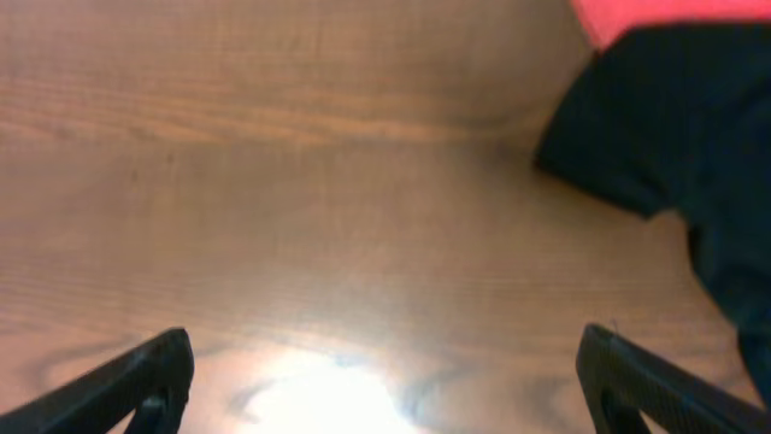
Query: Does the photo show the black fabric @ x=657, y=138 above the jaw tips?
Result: Yes.
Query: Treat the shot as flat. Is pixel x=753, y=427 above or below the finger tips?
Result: Below.
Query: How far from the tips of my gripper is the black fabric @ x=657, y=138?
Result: 30.2 cm.
